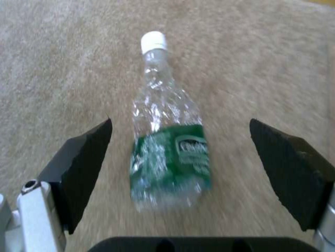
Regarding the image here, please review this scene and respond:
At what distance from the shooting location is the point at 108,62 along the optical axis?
11.24 inches

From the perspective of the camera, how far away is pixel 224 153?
202mm

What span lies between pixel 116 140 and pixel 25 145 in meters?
0.148

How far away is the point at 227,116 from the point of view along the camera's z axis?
0.715 feet

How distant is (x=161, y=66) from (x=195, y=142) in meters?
0.102

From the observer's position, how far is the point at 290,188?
0.087 meters

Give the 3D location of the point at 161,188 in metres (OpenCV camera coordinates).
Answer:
(-0.007, 0.048, 0.179)

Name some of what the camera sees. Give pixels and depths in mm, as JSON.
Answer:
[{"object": "green-labelled bottle", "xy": [170, 150], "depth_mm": 186}]

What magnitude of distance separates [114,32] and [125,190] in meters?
0.220

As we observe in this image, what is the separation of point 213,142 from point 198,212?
6.5 cm

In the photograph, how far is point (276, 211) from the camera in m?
0.174

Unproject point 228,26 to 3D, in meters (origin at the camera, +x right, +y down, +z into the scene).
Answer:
(0.099, -0.123, 0.272)

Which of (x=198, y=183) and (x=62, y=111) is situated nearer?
(x=198, y=183)

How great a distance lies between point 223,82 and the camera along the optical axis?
0.237 meters

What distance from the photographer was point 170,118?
212mm

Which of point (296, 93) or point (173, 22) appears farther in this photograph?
point (173, 22)

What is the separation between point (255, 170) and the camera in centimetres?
19.1
